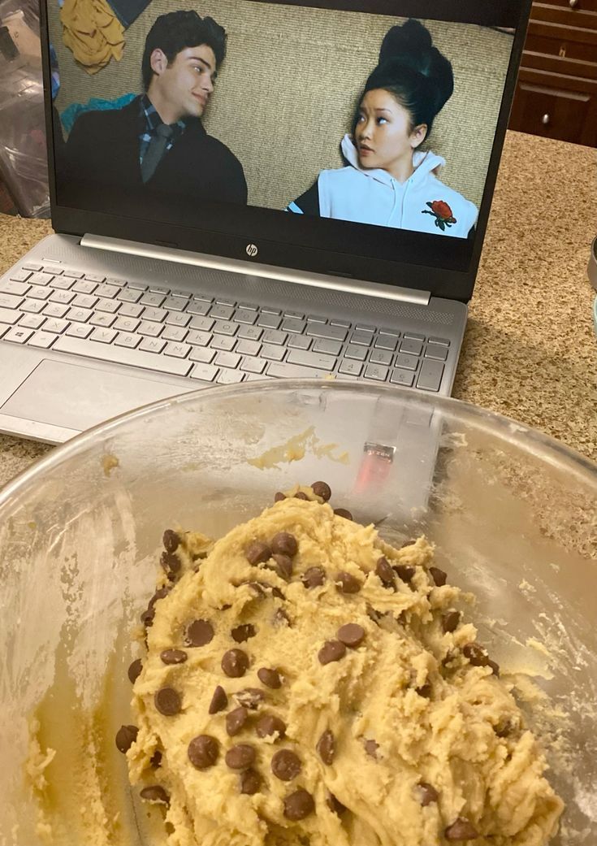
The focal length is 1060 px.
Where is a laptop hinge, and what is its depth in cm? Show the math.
Position in the image: (258, 270)
Edges: (83, 240), (428, 297)
Apparent span = sqrt((428 - 83)**2 + (297 - 240)**2) = 350 px
Real span ~ 29.1 cm
Distance = focal length * real span / apparent span = 1060 * 29.1 / 350 = 88.1 cm
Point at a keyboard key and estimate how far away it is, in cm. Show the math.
Position in the image: (121, 354)
Edges: (57, 341), (188, 370)
Apparent span = sqrt((188 - 57)**2 + (370 - 341)**2) = 134 px
Real span ~ 10.1 cm
Distance = focal length * real span / apparent span = 1060 * 10.1 / 134 = 79.9 cm
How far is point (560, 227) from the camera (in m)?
1.010
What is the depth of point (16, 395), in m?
0.753
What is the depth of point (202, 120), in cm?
85.5
